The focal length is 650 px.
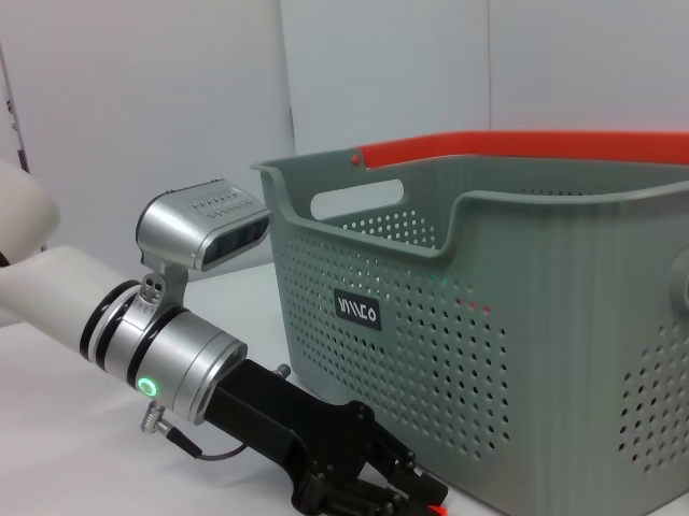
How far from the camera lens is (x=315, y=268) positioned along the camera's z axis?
49.6 cm

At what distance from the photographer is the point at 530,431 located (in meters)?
0.351

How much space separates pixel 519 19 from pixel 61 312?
48.0 centimetres

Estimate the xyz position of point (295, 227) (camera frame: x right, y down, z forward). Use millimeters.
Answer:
(-42, -25, 498)

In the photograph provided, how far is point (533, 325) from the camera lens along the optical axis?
1.083ft

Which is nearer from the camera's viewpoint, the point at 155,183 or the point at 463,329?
the point at 463,329

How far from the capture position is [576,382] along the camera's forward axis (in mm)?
328

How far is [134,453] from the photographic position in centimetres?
51.1

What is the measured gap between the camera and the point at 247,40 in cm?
93.4

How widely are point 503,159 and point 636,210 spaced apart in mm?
348

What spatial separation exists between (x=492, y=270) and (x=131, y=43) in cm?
68.9

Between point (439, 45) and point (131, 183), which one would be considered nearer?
point (439, 45)

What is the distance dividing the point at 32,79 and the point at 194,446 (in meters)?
0.562

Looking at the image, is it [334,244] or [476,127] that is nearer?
[334,244]

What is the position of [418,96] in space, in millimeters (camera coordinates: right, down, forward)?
(79, -191, 763)

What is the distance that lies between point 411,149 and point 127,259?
46.1 cm

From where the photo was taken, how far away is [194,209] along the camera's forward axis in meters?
0.395

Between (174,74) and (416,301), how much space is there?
631 millimetres

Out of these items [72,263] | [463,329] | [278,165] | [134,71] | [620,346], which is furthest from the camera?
[134,71]

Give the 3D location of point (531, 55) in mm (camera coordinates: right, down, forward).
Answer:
(171, -194, 624)

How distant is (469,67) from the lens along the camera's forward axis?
692 mm

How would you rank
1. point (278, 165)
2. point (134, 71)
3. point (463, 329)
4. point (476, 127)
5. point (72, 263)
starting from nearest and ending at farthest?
point (463, 329) < point (72, 263) < point (278, 165) < point (476, 127) < point (134, 71)

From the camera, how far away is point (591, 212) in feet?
0.971
